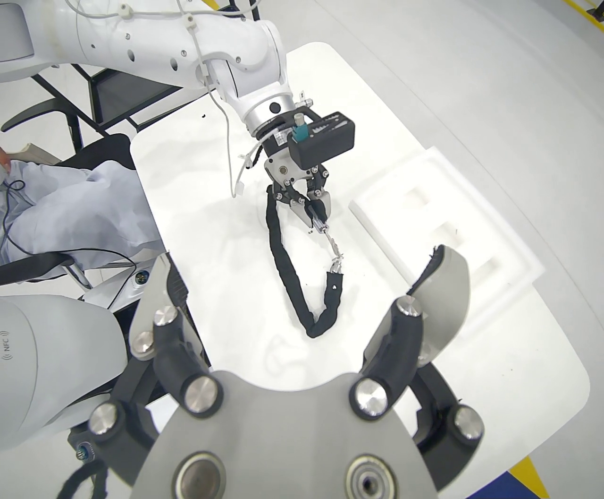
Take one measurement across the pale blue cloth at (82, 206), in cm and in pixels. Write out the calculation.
Physical span ≈ 28.2 cm
Edge pixels: (79, 266), (84, 168)
Span in the image = √((84 − 79)² + (266 − 168)²) = 98 px
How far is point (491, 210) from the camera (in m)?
0.402
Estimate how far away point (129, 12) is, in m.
0.213
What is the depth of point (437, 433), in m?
0.065
